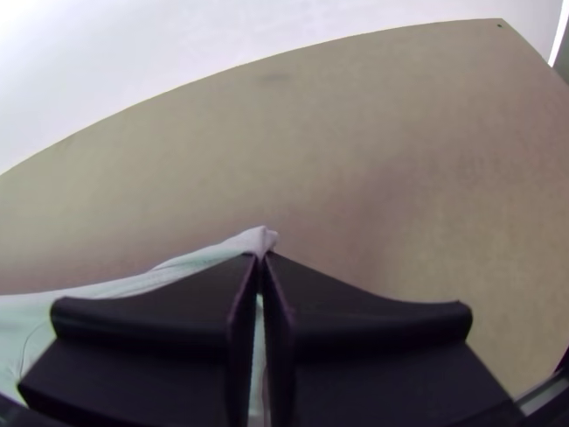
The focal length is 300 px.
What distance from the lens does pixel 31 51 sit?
0.231 meters

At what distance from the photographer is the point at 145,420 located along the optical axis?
0.027m

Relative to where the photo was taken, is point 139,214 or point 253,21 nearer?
point 139,214

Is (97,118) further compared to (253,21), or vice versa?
(97,118)

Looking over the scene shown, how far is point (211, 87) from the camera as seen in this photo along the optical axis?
0.941 ft

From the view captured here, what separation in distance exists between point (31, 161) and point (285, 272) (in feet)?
1.562

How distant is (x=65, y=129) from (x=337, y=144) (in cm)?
39.2

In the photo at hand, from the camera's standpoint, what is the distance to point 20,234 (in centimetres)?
27.3

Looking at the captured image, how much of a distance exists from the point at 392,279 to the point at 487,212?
0.265 feet

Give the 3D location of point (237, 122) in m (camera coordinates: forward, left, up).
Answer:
(0.253, 0.041, 0.079)

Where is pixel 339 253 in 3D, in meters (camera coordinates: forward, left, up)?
(0.185, -0.034, -0.025)

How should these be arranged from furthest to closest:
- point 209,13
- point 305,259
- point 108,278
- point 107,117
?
point 107,117
point 209,13
point 108,278
point 305,259

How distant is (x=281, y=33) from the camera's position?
29.1 centimetres

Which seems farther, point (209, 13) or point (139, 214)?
point (209, 13)

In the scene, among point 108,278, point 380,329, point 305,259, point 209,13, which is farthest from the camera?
point 209,13

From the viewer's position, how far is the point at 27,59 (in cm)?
23.8

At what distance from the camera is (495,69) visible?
21.3cm

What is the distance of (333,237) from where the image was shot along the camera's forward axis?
0.625 ft

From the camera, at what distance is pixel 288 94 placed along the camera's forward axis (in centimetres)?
25.4

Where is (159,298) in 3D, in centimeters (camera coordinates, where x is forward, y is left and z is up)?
(5.5, 2.4, -1.8)

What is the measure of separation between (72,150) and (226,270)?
355 millimetres

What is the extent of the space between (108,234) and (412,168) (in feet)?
0.833

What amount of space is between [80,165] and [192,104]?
15.7 centimetres
